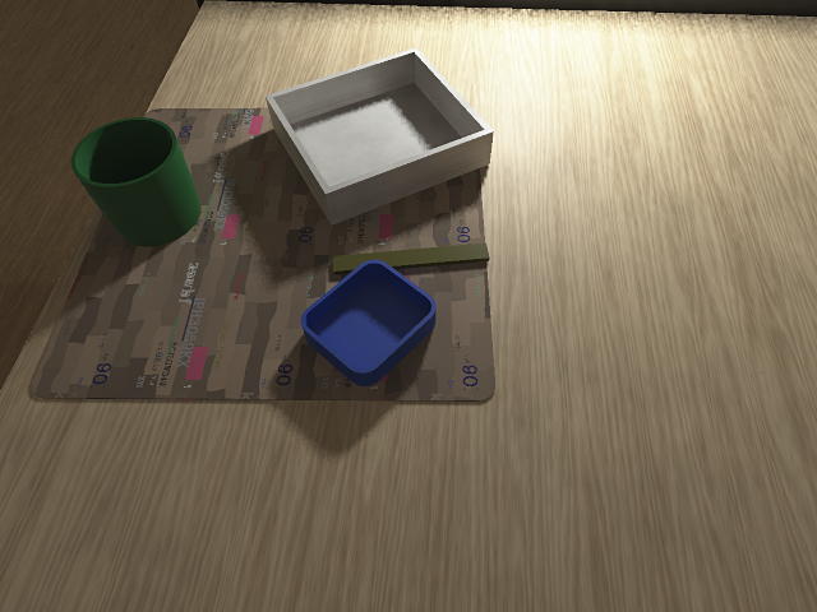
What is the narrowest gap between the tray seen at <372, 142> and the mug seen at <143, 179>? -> Approximately 4.0 inches
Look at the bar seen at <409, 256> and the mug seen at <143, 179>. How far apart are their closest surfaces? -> Approximately 5.8 inches
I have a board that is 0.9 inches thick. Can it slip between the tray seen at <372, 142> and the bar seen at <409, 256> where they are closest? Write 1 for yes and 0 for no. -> 1
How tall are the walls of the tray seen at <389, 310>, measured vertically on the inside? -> Approximately 0.8 inches
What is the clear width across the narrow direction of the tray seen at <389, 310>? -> Approximately 3.0 inches
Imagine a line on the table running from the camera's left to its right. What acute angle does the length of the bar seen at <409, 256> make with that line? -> Approximately 5°
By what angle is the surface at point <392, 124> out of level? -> Approximately 0°
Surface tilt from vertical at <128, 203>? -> Approximately 2°
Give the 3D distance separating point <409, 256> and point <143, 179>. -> Approximately 9.4 inches
